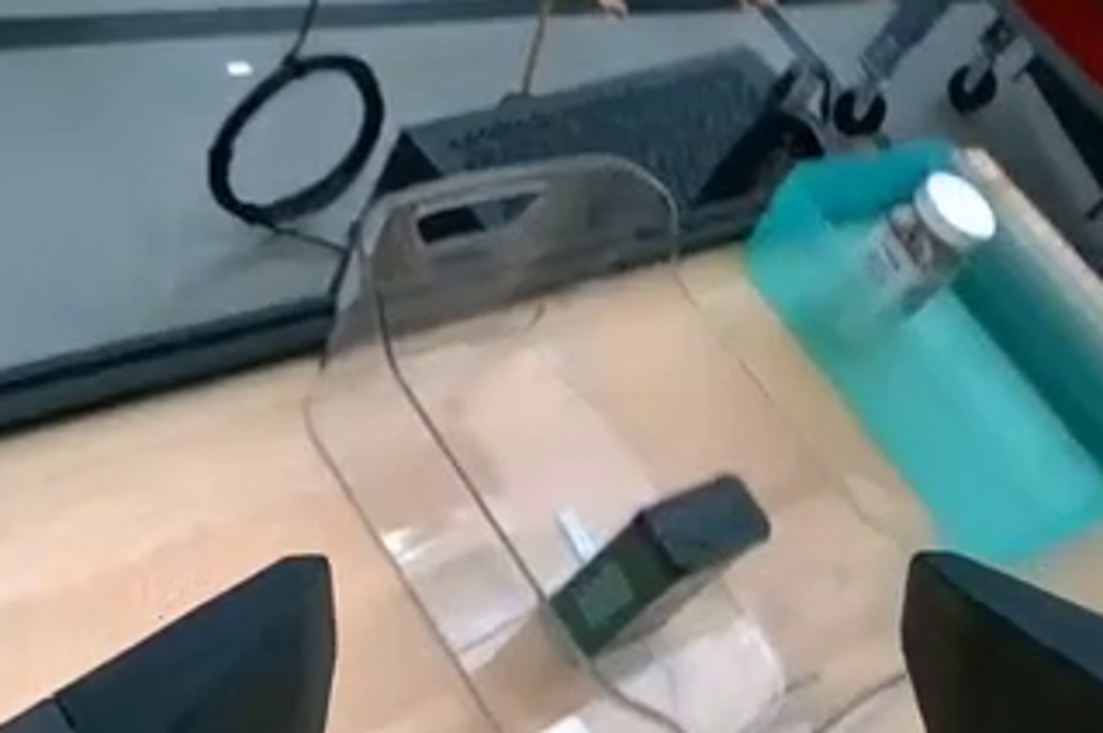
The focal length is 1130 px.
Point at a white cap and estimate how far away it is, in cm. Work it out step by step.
Pixel: (952, 205)
Endpoints: (925, 180), (986, 241)
Apparent span = √((986 − 925)² + (241 − 180)²) = 86 px
True span ≈ 4.7 cm
Distance from the camera = focal length × true span ÷ apparent span = 1130 × 4.7 ÷ 86 = 61.8 cm
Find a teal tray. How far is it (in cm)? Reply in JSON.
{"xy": [1090, 430], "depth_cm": 71.7}
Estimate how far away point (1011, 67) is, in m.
2.952
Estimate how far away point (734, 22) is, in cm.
267.7
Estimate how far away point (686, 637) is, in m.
0.508
